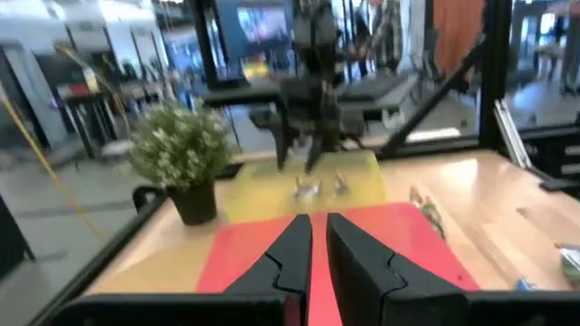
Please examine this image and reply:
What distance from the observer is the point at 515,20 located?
2.152 feet

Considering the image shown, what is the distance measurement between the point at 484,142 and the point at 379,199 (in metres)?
0.42

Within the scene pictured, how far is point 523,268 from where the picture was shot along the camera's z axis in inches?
14.57

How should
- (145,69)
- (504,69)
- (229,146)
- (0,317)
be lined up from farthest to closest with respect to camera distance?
(145,69) → (0,317) → (504,69) → (229,146)

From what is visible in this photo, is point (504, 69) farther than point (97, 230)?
No

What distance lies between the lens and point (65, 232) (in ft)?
8.46

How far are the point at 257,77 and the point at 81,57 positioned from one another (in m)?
3.88

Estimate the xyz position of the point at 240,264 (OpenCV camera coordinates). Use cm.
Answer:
(-6.8, 13.9, 42.6)

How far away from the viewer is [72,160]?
4132 millimetres

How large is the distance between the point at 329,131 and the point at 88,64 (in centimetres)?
469.3

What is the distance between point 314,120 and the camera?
0.48 metres

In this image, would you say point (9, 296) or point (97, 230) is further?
point (97, 230)

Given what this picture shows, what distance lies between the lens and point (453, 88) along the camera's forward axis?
2.287 feet

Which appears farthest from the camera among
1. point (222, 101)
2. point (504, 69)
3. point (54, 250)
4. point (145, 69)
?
point (145, 69)

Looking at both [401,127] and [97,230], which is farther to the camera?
[97,230]

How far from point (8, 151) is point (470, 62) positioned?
17.017ft

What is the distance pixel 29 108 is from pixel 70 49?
910mm

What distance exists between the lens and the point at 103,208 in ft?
9.58

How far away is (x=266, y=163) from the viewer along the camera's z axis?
0.70 meters

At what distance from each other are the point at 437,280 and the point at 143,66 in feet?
16.09

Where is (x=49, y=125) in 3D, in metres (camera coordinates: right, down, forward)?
(-3.122, -0.489, 3.998)

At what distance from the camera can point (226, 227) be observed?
1.365 ft

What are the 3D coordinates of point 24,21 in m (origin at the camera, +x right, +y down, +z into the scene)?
(-3.245, -1.725, 3.785)
